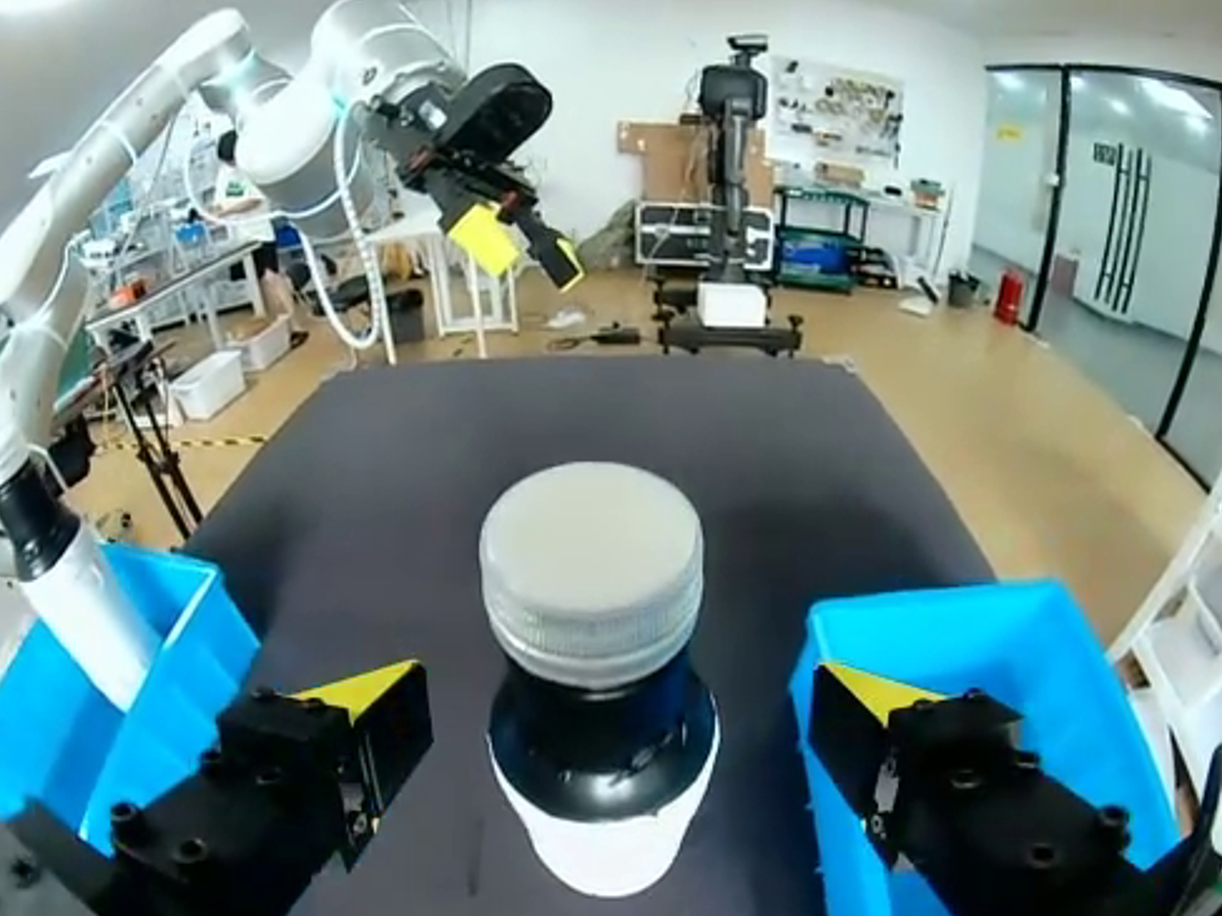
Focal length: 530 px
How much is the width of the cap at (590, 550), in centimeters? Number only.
3.7
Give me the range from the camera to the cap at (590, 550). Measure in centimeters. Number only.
8.7
